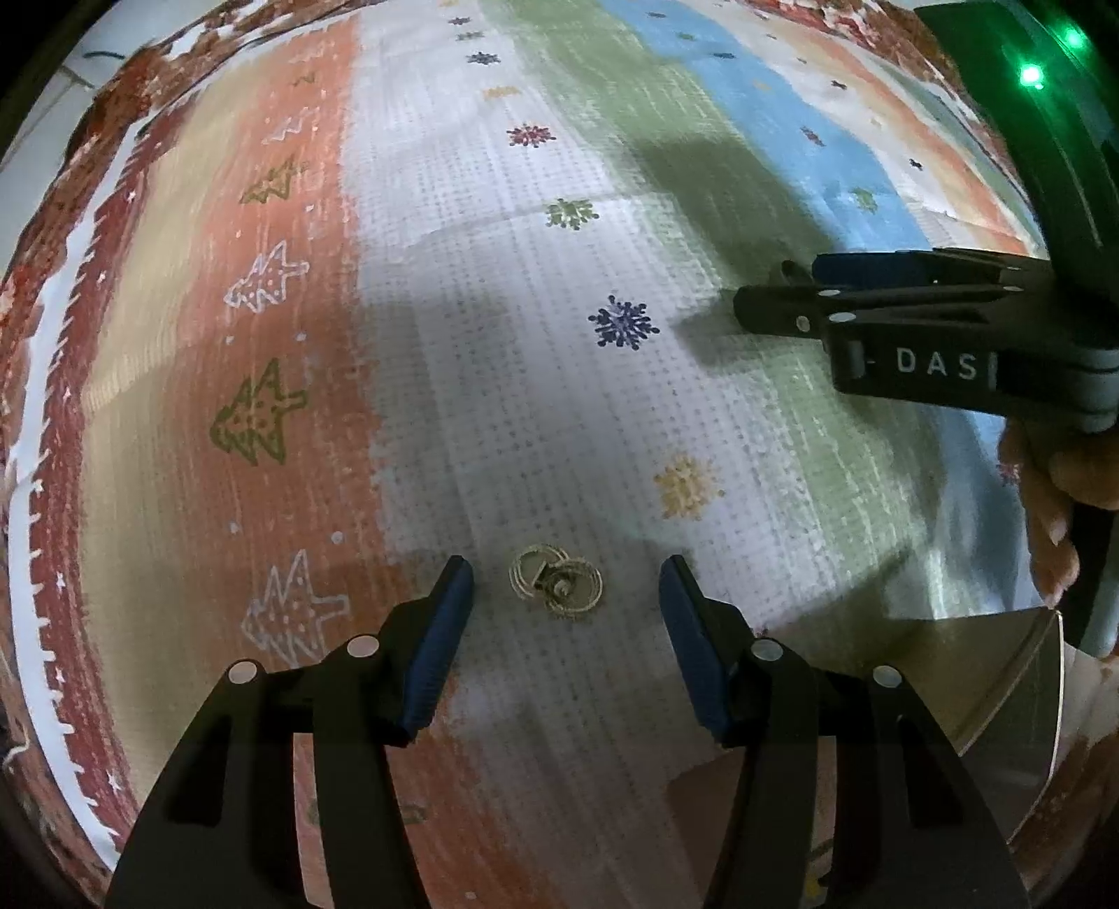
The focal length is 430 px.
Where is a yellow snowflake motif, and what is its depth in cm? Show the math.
Location: (685, 484)
Edges: (666, 467), (704, 509)
Size in pixels = sqrt((704 - 666)**2 + (509 - 467)**2) = 57 px
Physical size ~ 1.8 cm
Depth = focal length * physical size / size in pixels = 430 * 1.8 / 57 = 13.6 cm
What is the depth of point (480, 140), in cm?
16.0
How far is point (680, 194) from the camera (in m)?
0.16
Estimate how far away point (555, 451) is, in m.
0.13
